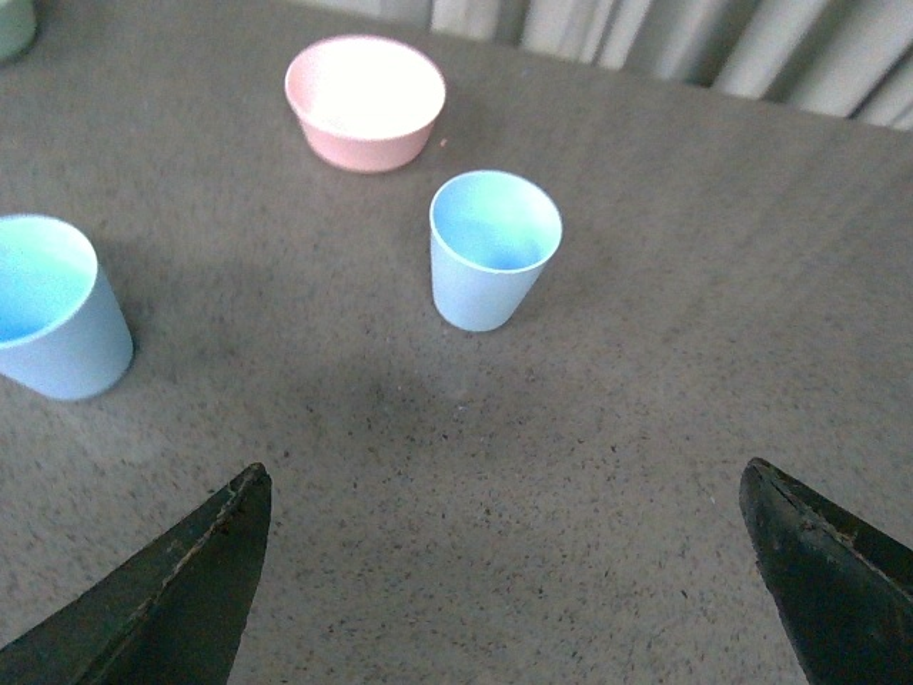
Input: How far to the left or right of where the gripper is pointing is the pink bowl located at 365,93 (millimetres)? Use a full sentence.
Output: Lining my fingers up with the pink bowl located at 365,93 takes a sideways move of 85 mm to the left.
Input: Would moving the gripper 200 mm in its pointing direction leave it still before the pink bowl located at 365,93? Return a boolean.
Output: True
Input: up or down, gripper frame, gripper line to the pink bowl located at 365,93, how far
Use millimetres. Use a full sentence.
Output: Measured in the wrist cam image, the pink bowl located at 365,93's vertical distance from the end effector's aim line is 18 mm up.
